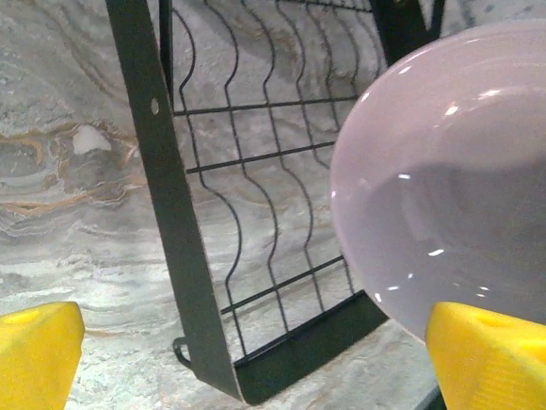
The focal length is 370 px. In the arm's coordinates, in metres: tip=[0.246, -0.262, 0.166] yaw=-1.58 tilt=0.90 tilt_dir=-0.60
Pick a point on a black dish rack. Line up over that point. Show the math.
Black dish rack: pixel (371, 5)
Spot straight below the gripper: (106, 301)
Gap right in the image ≈ 0.232 m
Gap up in the image ≈ 0.291 m
Image right, in the arm's axes = (cos(yaw), sin(yaw)) = (cos(-1.58), sin(-1.58)) = (-0.009, -1.000)
Image up, in the arm's axes = (-sin(yaw), cos(yaw)) = (1.000, -0.009)
Move = gap right × image right + gap up × image up = 0.232 × (-0.009, -1.000) + 0.291 × (1.000, -0.009) = (0.289, -0.235) m
Goal = tip + move = (0.246, -0.262) + (0.289, -0.235) = (0.535, -0.497) m
Distance to move = √(0.289² + (-0.235)²) = 0.372 m
Lined up before moving (within 0.02 m)? 0.372 ≥ 0.02, so no
